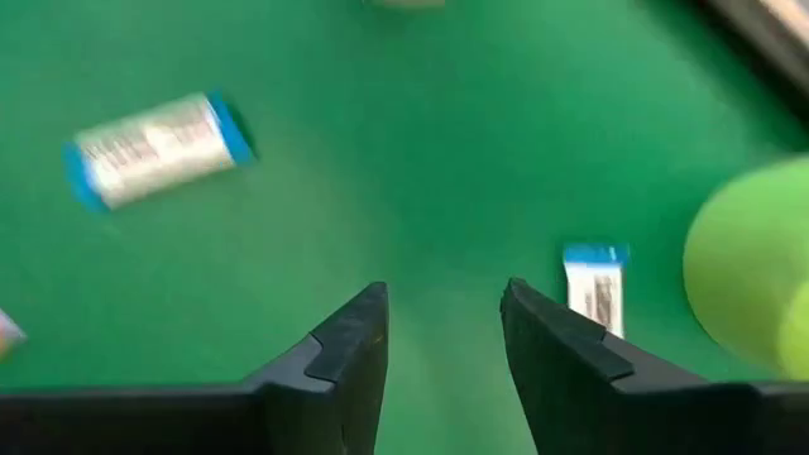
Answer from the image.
**Question:** how much left or right till im lined up with the white-and-blue packet
Report lengths in centimeters.
**Answer:** 8.5 right

**Question:** Lateral shift needed to align the end effector with the lime green bucket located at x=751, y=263 in centimeters?
**Answer:** 14.5 right

**Question:** Along the gripper's pointing direction, how far is the fingertip plane from the white-and-blue packet in centimeters? Leave out the unit.
**Answer:** 9.5

**Question:** Ignoring left-right and up-down, how far ahead of the fingers along the gripper's axis is the lime green bucket in centimeters? Leave out the unit.
**Answer:** 7.3

